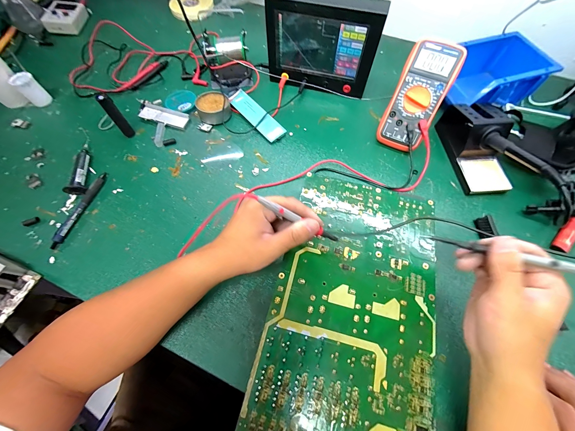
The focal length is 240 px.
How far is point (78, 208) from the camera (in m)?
0.383
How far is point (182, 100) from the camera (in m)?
0.493
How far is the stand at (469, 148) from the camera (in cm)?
41.0
